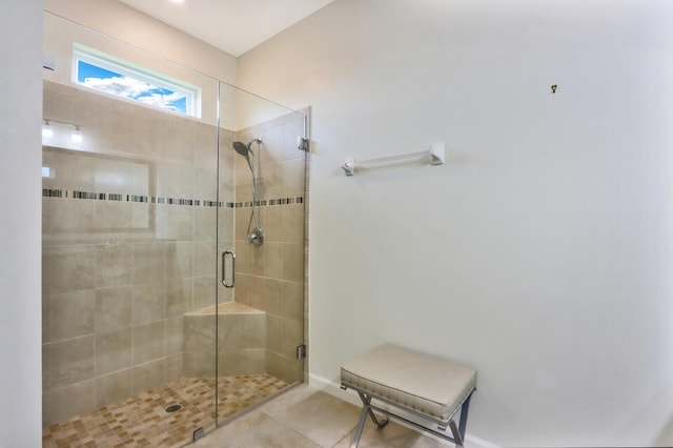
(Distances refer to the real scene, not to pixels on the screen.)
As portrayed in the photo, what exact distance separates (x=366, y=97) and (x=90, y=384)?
2.43 meters

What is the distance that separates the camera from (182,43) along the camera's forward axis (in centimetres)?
249

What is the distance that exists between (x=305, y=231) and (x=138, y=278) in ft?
3.89

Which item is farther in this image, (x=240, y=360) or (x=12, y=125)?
(x=240, y=360)

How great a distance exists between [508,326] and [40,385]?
1.83 m

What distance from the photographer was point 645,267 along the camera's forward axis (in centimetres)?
112

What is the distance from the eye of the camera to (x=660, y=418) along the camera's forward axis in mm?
1093

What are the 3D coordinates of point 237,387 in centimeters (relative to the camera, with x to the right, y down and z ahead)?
(-66, 108, 206)

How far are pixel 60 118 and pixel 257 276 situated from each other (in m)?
1.50

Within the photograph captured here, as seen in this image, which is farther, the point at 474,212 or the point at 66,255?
the point at 66,255

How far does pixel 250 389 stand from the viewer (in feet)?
6.84

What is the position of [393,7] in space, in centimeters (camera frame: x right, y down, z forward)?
(33, -124, 180)

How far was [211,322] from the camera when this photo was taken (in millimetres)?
2256

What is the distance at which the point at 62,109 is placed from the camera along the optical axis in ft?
5.90

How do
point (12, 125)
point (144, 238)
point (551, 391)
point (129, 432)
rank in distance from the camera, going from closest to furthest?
point (12, 125), point (551, 391), point (129, 432), point (144, 238)

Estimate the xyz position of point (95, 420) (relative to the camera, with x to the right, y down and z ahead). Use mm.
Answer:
(-1400, 1138, 1811)

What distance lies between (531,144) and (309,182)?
1339mm

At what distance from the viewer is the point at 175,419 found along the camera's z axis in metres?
1.82

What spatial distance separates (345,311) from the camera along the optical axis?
2.00m

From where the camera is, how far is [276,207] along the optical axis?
2.30 meters

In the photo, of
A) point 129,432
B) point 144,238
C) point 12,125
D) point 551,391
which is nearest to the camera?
point 12,125

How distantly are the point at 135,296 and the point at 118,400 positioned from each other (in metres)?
0.65

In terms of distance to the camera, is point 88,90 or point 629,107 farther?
point 88,90
